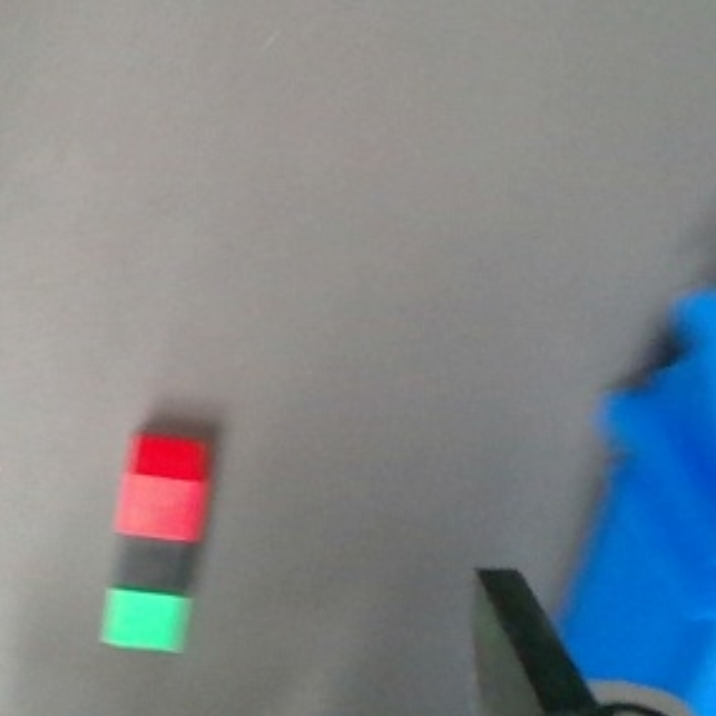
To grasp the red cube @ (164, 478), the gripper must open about 3.9 cm.
